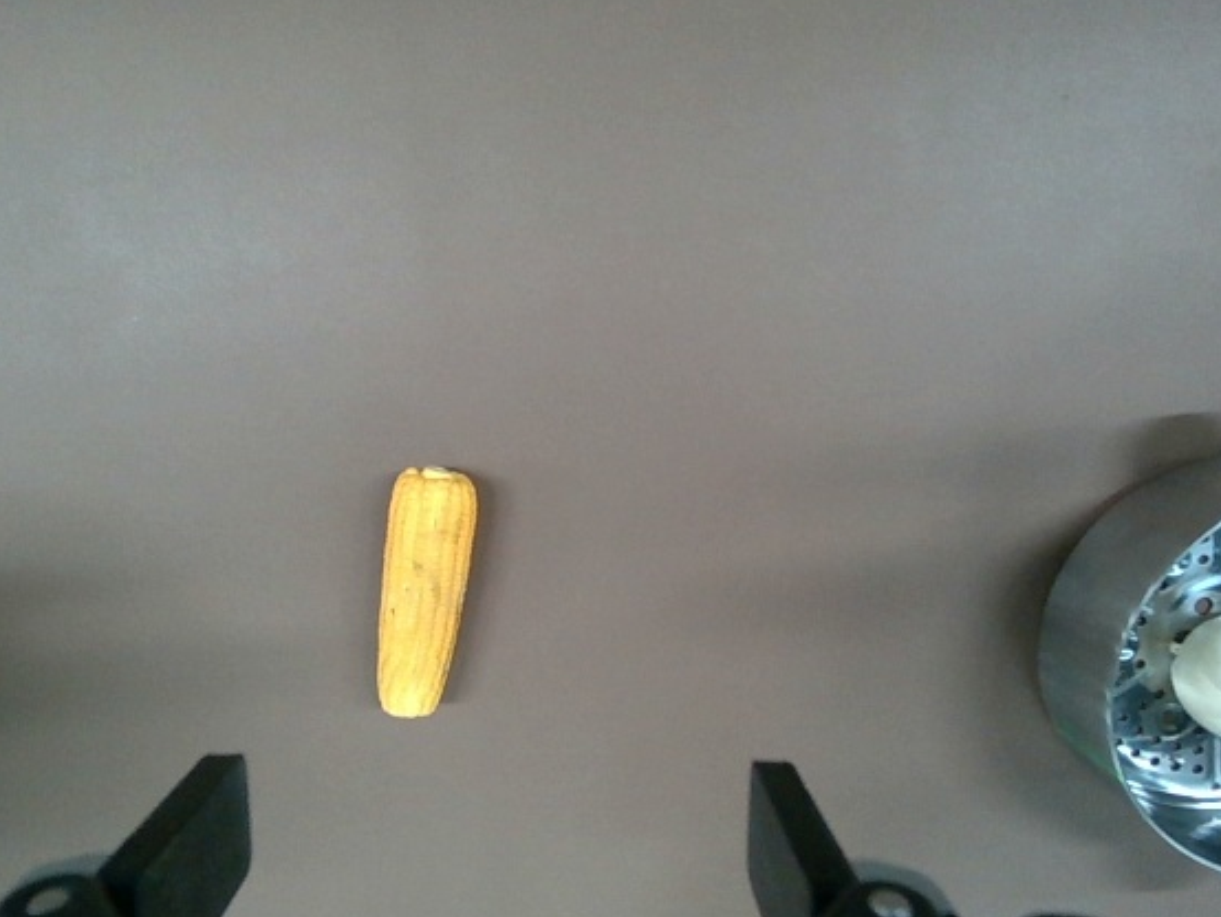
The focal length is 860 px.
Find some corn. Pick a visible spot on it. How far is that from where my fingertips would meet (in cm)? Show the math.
Where the fingertips would meet: pixel (506, 781), depth ≈ 16.4 cm
Corn: pixel (433, 516), depth ≈ 48.9 cm
Forward = object depth − fingertip depth = 48.9 − 16.4 = 32.5 cm
Right of the fingertips ≈ -6.4 cm
Down from the fingertips ≈ -3.3 cm
Total distance = √(forward² + right² + down²) = √(32.5² + (-6.4)² + (-3.3)²) = 33.3 cm
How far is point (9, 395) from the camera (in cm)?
52.7
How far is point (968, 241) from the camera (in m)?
0.497
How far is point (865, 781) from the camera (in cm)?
56.2
